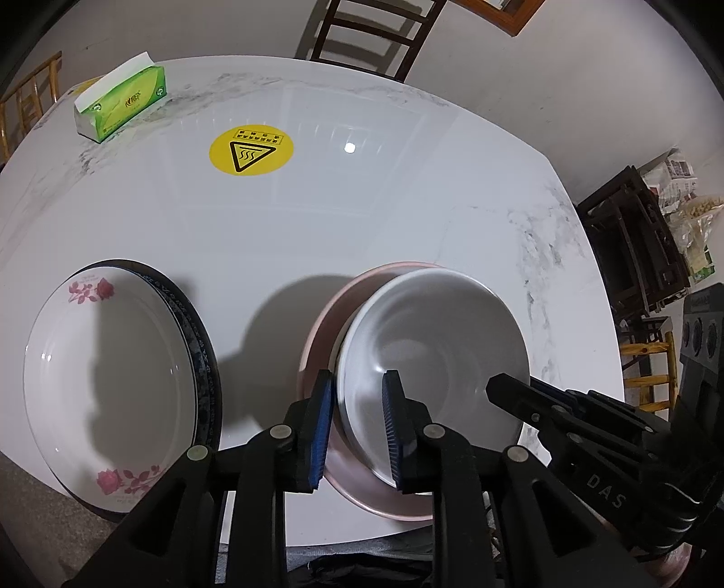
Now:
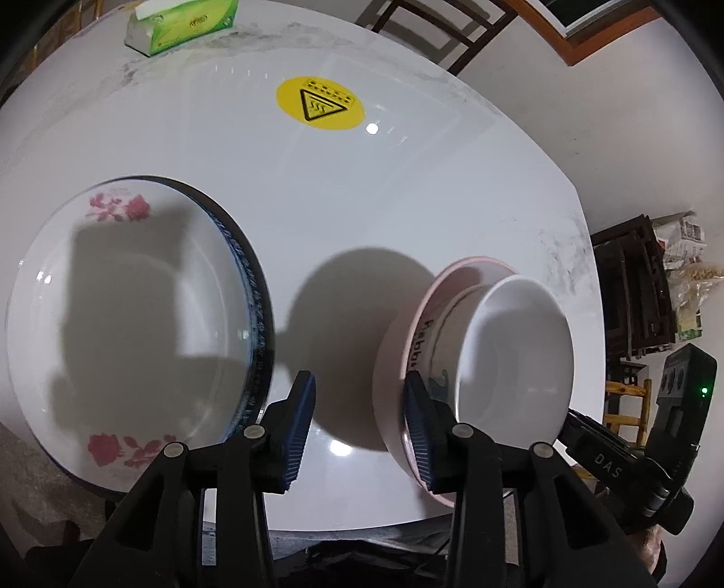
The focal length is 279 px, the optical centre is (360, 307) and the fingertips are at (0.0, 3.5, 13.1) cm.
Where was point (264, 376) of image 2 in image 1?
[216, 410]
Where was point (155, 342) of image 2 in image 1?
[134, 389]
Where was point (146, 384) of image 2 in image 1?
[132, 424]
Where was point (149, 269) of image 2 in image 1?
[121, 334]
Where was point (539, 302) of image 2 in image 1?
[462, 290]
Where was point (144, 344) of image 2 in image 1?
[126, 393]
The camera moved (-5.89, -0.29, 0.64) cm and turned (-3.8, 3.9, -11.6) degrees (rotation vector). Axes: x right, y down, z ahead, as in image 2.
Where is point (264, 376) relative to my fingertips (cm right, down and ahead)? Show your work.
Same point in image 1: (216, 410)
Lens distortion: too large to triangulate
Estimated depth ≈ 13.6 cm
Right of the camera ≈ -5.0 cm
Down from the camera ≈ 3.6 cm
Offset = (right, down, depth) − fingertips = (-5.0, 3.6, 13.6) − (0.0, 3.5, 13.1) = (-5.0, 0.1, 0.5) cm
Is that point where the fingertips would close? maybe
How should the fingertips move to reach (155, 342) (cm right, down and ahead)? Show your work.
Same point in image 1: (134, 389)
Lens distortion: too large to triangulate
Estimated depth ≈ 13.3 cm
Right of the camera ≈ -12.2 cm
Down from the camera ≈ 2.1 cm
Offset = (right, down, depth) − fingertips = (-12.2, 2.1, 13.3) − (0.0, 3.5, 13.1) = (-12.2, -1.4, 0.2) cm
Is that point where the fingertips would close? no
